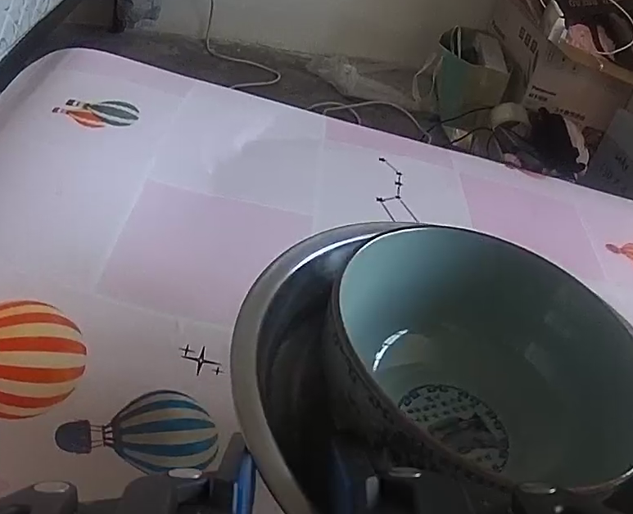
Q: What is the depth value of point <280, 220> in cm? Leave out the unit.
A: 35.0
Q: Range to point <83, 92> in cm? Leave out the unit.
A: 39.6
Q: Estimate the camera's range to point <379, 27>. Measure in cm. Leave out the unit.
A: 166.0
